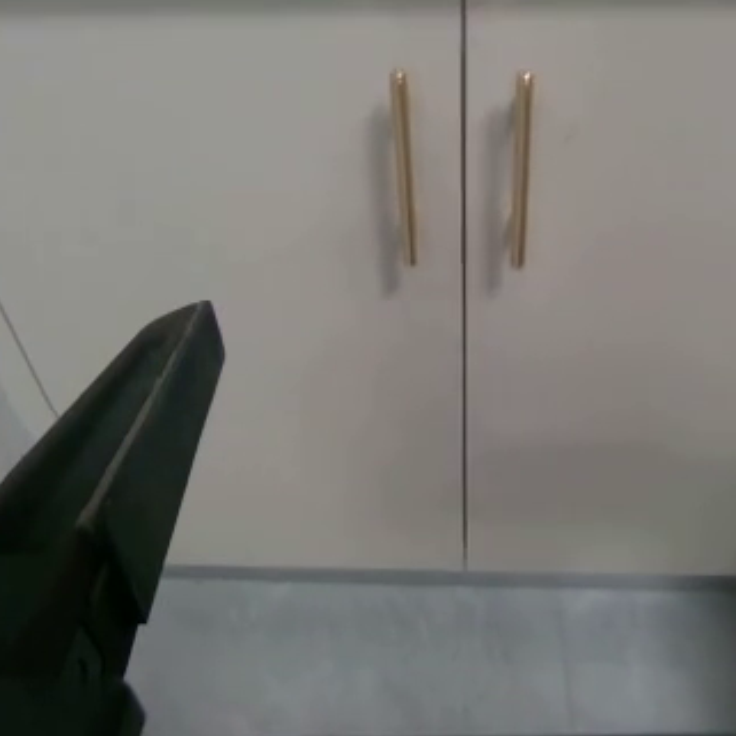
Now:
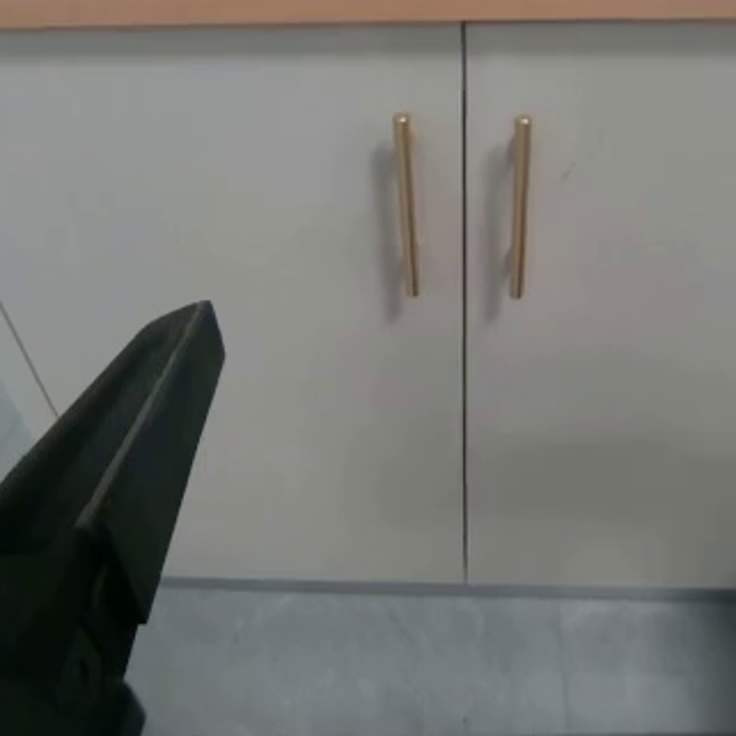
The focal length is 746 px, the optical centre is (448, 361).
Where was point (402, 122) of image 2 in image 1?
[399, 80]
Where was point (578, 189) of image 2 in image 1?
[582, 153]
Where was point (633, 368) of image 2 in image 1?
[638, 343]
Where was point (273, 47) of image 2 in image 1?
[265, 1]
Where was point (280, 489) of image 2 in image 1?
[275, 472]
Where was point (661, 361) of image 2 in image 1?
[667, 336]
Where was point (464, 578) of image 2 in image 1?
[463, 566]
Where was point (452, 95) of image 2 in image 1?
[451, 52]
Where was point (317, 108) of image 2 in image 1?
[311, 67]
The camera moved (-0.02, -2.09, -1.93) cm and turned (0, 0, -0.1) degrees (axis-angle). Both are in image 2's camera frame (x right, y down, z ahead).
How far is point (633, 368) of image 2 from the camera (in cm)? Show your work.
In image 1: (638, 343)
Lens distortion: small
Without the rotation = (638, 343) rotated by (0, 0, 0.1) degrees = (638, 343)
Disparity in y = 343 - 368 = -25 px
Pixels from centre = 343 - 361 = -18 px
Depth = (focal length * move down - pixels from centre * move ahead) / disparity = (746 * (-2.09) - (-18) * (-1.93)) / (-25) = (-1559.14 - 34.74) / (-25) = -1593.88 / (-25) = 63.8 cm
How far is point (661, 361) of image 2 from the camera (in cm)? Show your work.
In image 1: (667, 336)
Lens distortion: small
Without the rotation = (667, 336) rotated by (0, 0, 0.1) degrees = (667, 336)
Disparity in y = 336 - 361 = -25 px
Pixels from centre = 336 - 361 = -25 px
Depth = (focal length * move down - pixels from centre * move ahead) / disparity = (746 * (-2.09) - (-25) * (-1.93)) / (-25) = (-1559.14 - 48.25) / (-25) = -1607.39 / (-25) = 64.3 cm
